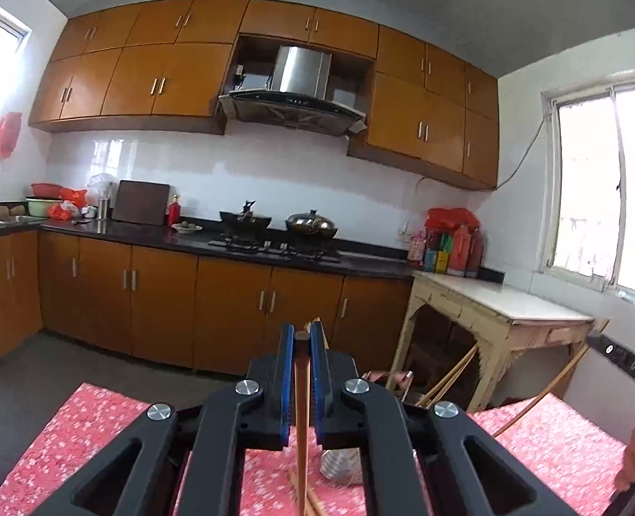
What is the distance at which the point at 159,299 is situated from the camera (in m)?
1.314

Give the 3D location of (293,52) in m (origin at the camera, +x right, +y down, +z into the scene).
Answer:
(-0.133, -1.292, 1.453)

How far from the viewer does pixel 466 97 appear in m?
1.660

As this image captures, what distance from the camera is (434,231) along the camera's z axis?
2.028 meters

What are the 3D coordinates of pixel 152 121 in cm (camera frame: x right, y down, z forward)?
(-102.8, -86.8, 143.0)

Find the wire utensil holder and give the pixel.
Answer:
[341, 465]

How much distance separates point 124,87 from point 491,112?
2.600 metres

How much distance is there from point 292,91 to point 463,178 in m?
1.319

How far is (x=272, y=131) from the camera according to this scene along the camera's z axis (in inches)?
71.81

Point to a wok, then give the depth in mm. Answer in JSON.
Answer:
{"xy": [244, 220], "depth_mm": 1488}

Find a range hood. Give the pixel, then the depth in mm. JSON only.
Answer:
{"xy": [294, 93], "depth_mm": 1373}

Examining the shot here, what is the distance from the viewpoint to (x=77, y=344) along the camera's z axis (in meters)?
1.261

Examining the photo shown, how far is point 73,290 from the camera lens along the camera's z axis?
120.0 centimetres

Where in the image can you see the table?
(72, 440)

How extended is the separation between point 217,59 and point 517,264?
7.550 ft

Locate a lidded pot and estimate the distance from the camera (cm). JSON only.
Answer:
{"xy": [310, 226], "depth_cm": 159.6}

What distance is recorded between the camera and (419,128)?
5.350 ft

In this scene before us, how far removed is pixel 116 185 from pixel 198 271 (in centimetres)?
107.7

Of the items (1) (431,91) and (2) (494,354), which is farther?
(1) (431,91)

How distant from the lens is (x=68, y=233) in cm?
114.5

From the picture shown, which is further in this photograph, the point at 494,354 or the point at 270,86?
the point at 270,86
